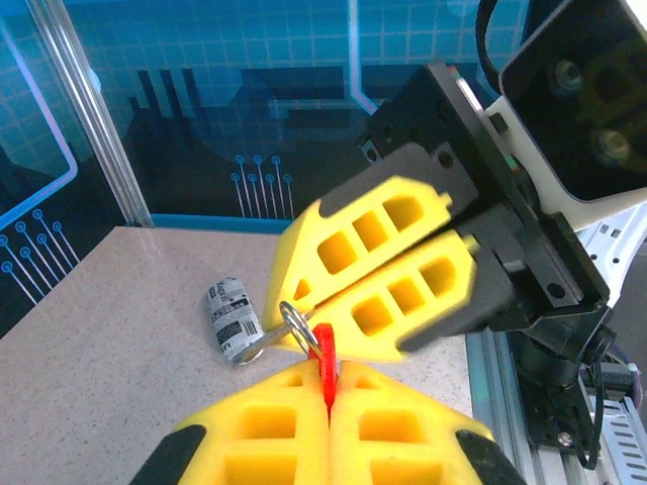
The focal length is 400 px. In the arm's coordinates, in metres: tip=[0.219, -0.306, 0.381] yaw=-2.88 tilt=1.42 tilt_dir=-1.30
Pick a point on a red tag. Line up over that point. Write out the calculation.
Red tag: pixel (321, 330)
Where the gripper would land: (328, 386)
Offset right in the image ≈ -0.001 m
Offset up in the image ≈ 0.001 m
Image right, in the arm's axes = (cos(yaw), sin(yaw)) = (cos(-2.88), sin(-2.88)) = (-0.966, -0.259)
Image up, in the arm's axes = (-sin(yaw), cos(yaw)) = (0.259, -0.966)
Move = offset right × image right + offset up × image up = -0.001 × (-0.966, -0.259) + 0.001 × (0.259, -0.966) = (0.001, -0.001) m
Target = tip + move = (0.219, -0.306) + (0.001, -0.001) = (0.220, -0.307) m
Length of the move = √(0.001² + (-0.001)²) = 0.001 m
Lined up already (within 0.02 m)? 0.001 < 0.02, so yes
